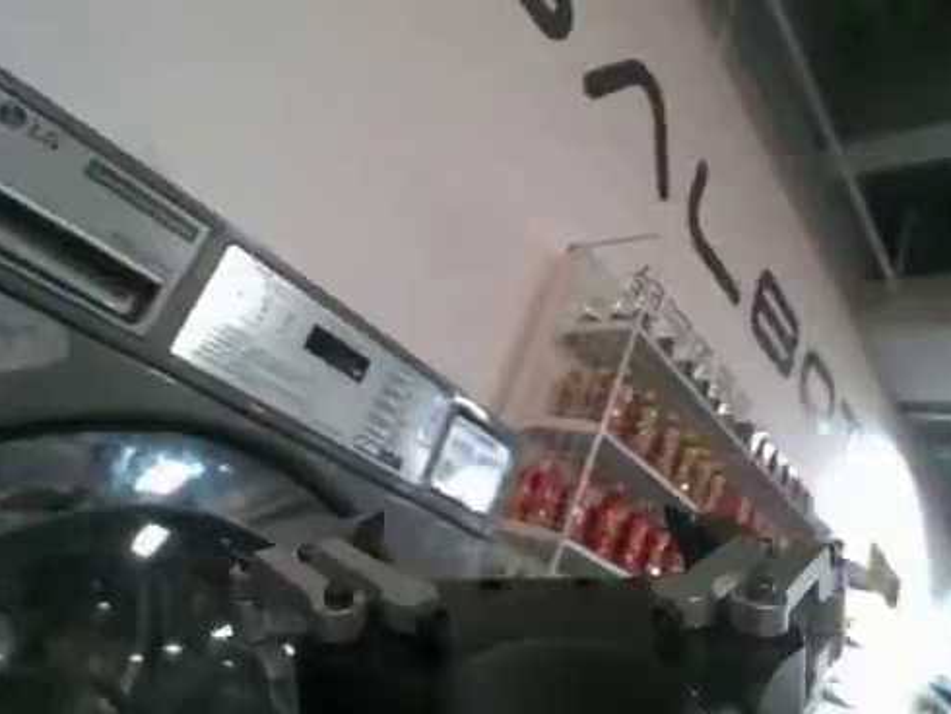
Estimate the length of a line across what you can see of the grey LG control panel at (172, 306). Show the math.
Physical span: about 13.2 cm
Opposite edges: (142, 358), (223, 222)
Apparent span = sqrt((223 - 142)^2 + (358 - 222)^2) = 158 px
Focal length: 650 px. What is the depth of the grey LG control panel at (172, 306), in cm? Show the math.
Distance from the camera = focal length * physical span / apparent span = 650 * 13.2 / 158 = 54.3 cm
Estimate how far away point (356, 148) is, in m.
1.672
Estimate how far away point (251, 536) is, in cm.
58.2
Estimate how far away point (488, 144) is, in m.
2.001
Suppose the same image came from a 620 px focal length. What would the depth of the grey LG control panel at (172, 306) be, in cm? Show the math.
Distance from the camera = focal length * physical span / apparent span = 620 * 13.2 / 158 = 51.8 cm
